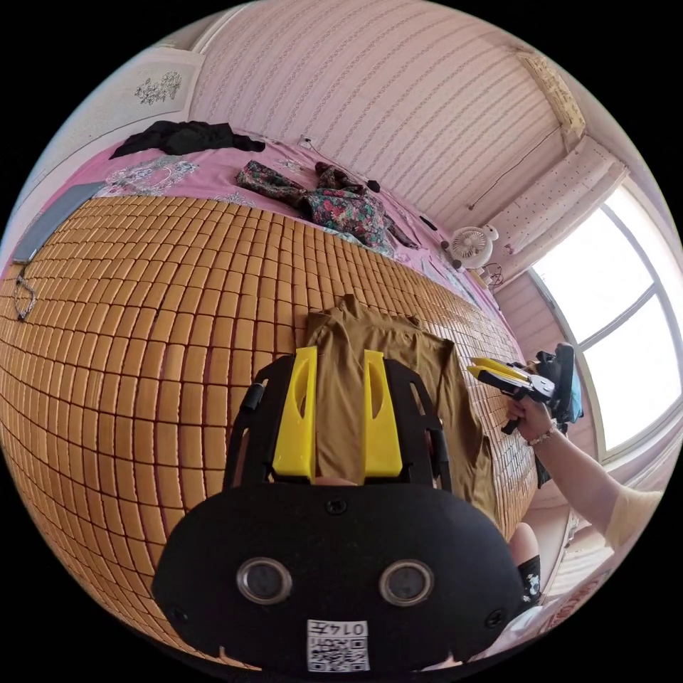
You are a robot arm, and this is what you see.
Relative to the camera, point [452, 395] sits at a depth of 36.5 cm.
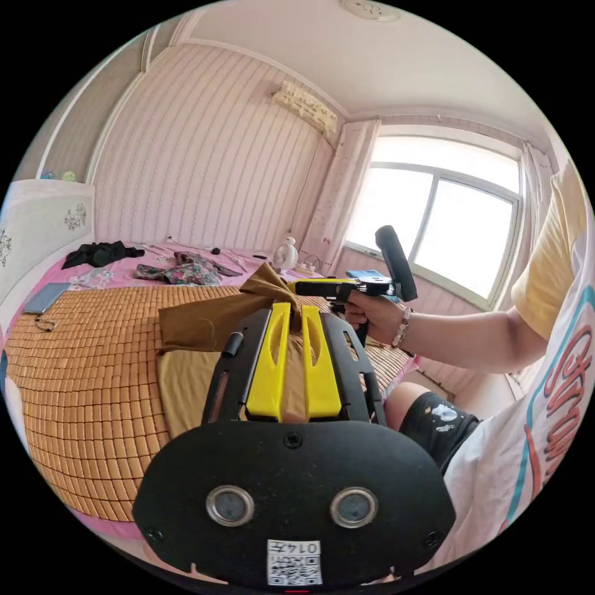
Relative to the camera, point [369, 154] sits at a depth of 166.5 cm.
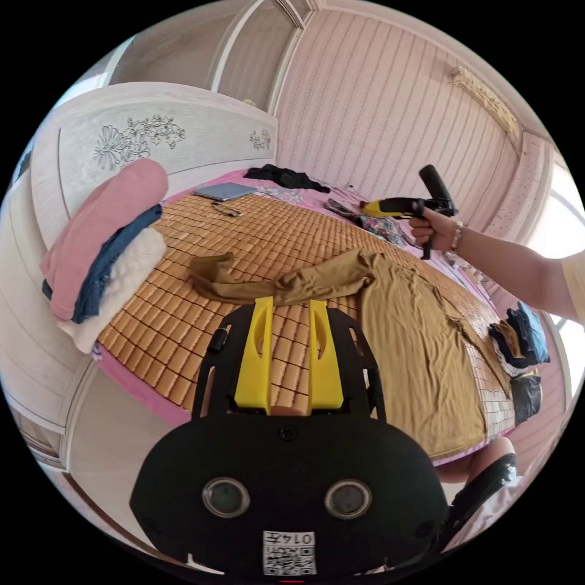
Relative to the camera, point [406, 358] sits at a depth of 31.0 cm.
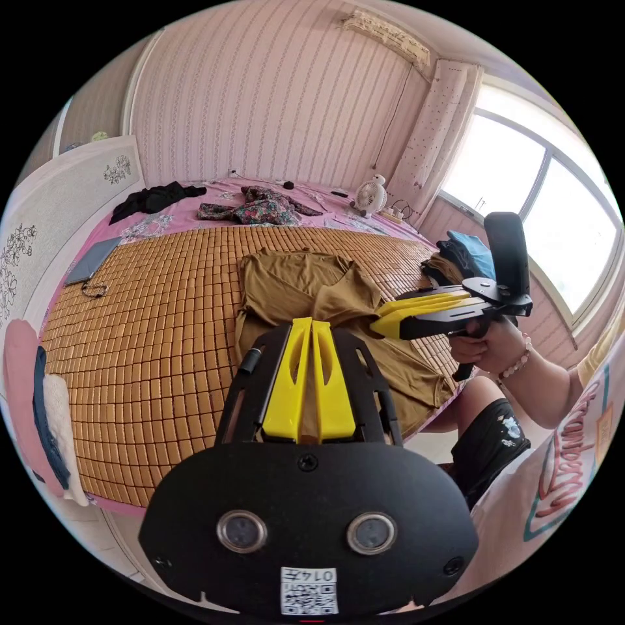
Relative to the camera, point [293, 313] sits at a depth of 44.2 cm.
